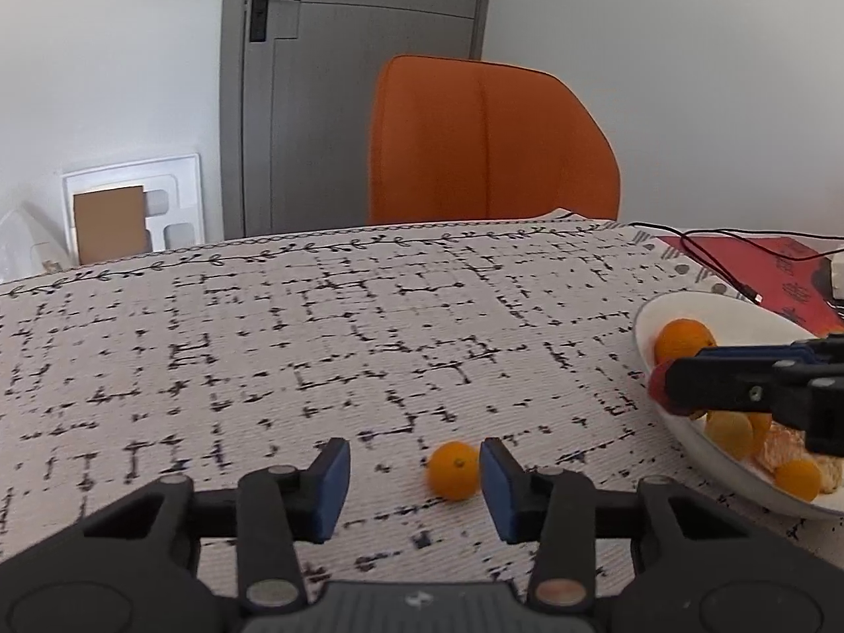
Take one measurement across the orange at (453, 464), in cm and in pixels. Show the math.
Physical size ≈ 2.5 cm
Opposite edges: (453, 441), (453, 500)
Apparent size = 500 − 441 = 59 px
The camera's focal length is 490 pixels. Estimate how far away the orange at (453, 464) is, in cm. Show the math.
Distance = focal length × physical size / apparent size = 490 × 2.5 / 59 = 20.8 cm
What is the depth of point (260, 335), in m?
0.281
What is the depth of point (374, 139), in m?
0.599
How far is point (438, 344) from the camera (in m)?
0.294
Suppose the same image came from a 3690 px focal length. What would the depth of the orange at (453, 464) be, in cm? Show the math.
Distance = focal length × physical size / apparent size = 3690 × 2.5 / 59 = 156.4 cm
